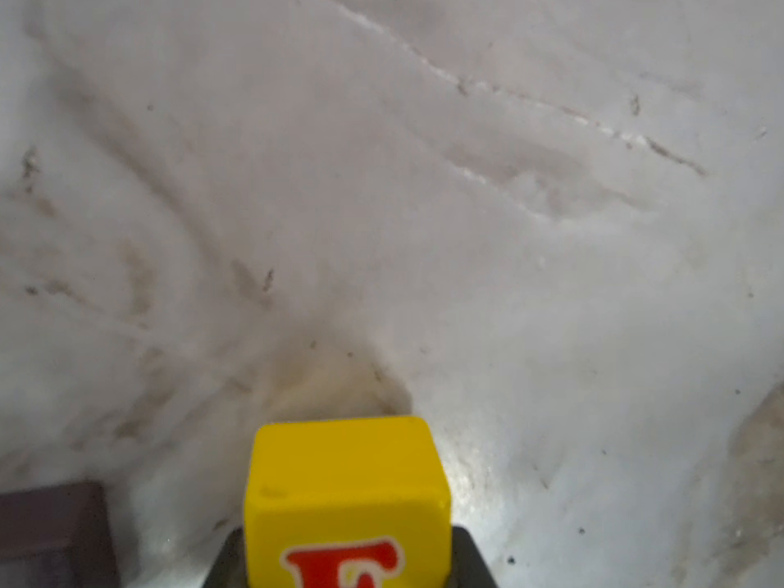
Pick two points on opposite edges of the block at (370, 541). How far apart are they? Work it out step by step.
Physical size ≈ 2.8 cm
Edges: (245, 549), (451, 537)
Size in the image = √((451 - 245)² + (549 - 537)²) = 206 px
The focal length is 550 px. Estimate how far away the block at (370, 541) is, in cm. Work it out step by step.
Distance from the camera = focal length · physical size / size in the image = 550 · 2.8 / 206 = 7.5 cm
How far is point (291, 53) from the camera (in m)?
0.082
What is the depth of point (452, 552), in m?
0.086
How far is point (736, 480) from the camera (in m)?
0.112
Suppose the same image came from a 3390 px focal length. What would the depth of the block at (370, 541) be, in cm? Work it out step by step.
Distance from the camera = focal length · physical size / size in the image = 3390 · 2.8 / 206 = 46.1 cm
